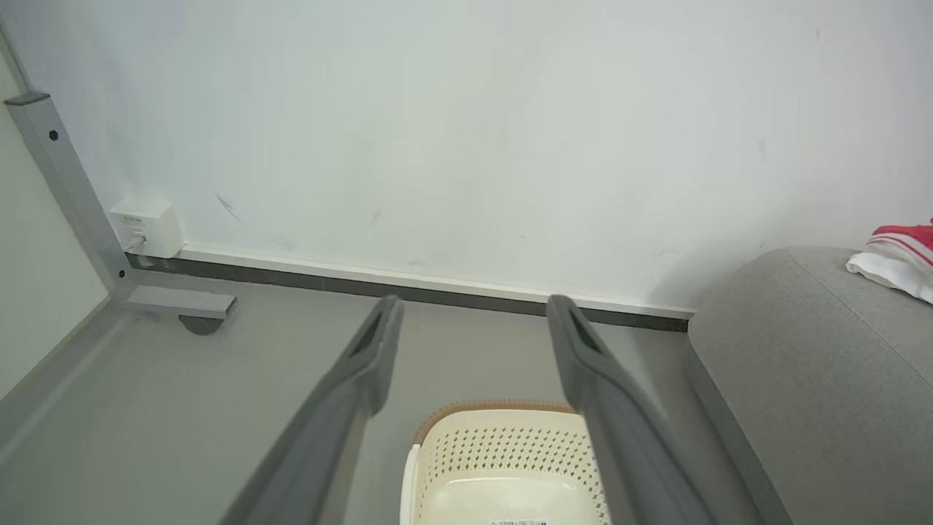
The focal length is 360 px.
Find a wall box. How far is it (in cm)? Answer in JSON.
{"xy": [146, 226], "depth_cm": 60.7}
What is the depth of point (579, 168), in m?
0.600
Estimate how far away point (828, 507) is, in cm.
39.5
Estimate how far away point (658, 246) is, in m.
0.699
